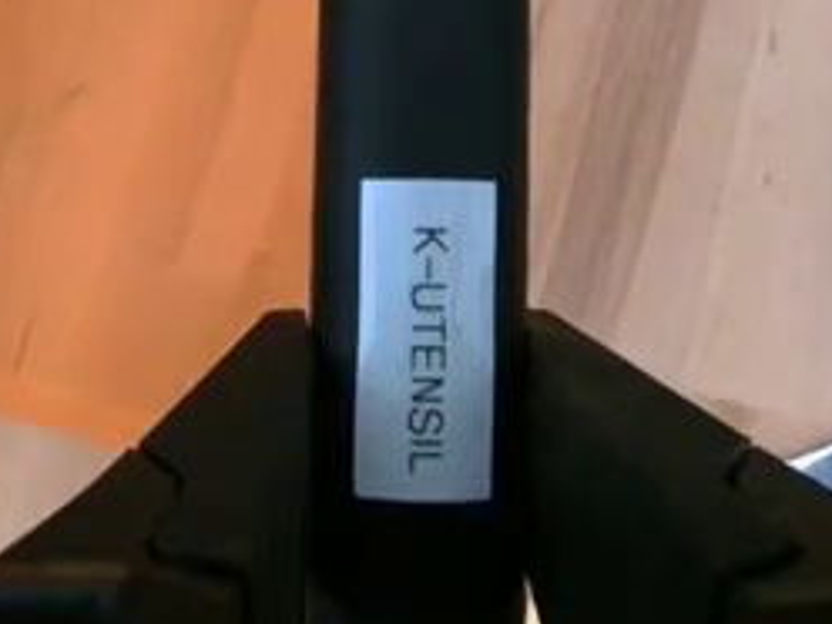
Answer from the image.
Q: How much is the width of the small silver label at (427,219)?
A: 1.2 centimetres
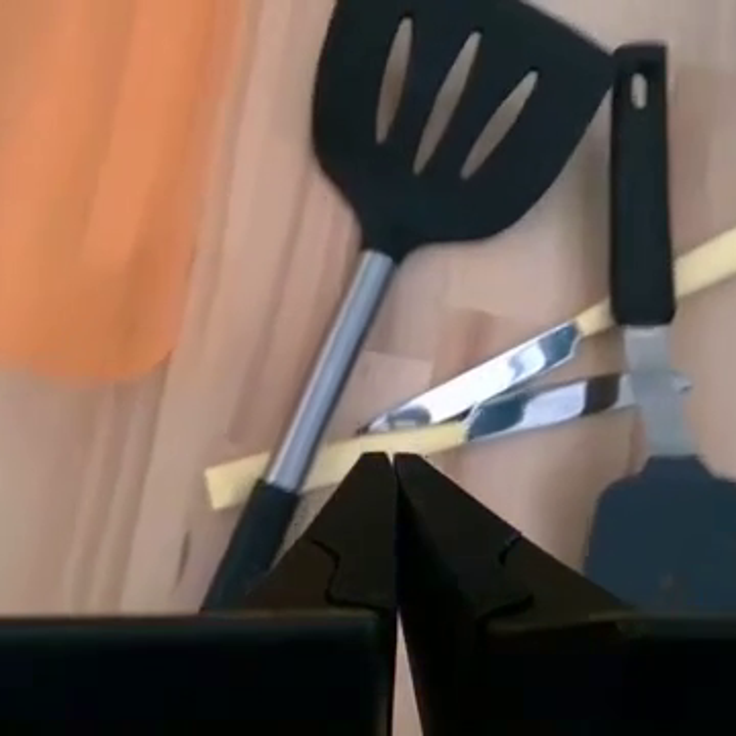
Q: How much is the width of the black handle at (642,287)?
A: 2.3 centimetres
